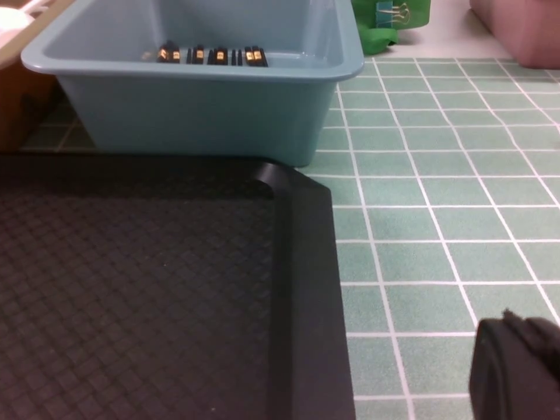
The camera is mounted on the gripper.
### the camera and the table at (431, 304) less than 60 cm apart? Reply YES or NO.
YES

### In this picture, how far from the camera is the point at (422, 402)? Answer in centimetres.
Close to 24.9 cm.

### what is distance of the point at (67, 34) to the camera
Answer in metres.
That's 0.402 m.

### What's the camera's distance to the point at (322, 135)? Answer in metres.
Close to 0.450 m.

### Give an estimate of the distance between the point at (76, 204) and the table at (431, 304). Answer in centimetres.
Looks like 24.1 cm.

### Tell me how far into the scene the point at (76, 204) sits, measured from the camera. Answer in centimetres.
It's roughly 36.9 cm from the lens.

